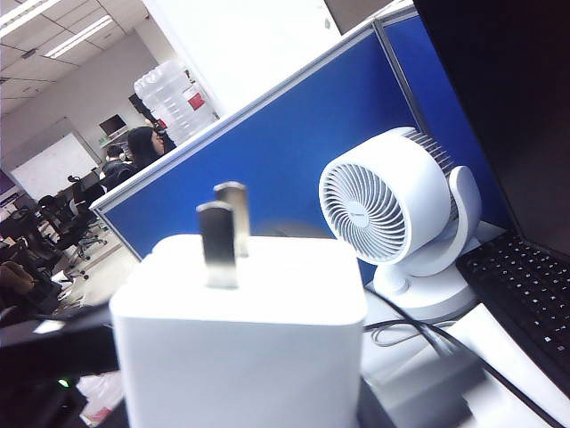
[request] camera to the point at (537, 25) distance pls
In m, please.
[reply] About 0.273 meters.
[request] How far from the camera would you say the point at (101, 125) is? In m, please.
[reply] Maybe 5.409 meters.
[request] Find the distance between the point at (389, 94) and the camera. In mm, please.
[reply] 752 millimeters, roughly.
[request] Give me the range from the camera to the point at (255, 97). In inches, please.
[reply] About 27.0 inches from the camera.
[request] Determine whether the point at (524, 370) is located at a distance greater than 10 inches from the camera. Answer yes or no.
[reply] yes
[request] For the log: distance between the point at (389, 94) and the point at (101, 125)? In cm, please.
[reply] Somewhere around 545.8 centimeters.
